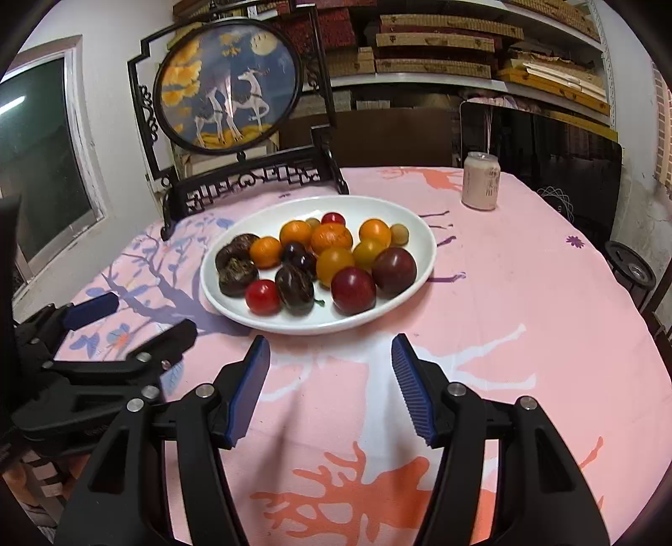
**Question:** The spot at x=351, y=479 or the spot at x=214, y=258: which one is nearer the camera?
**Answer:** spot at x=351, y=479

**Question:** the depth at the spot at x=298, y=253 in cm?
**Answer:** 25.8

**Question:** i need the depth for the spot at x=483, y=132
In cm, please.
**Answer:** 80.6

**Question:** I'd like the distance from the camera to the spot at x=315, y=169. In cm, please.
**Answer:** 51.5

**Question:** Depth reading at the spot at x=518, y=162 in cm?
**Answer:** 170.4

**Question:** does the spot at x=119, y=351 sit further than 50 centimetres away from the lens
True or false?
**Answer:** False

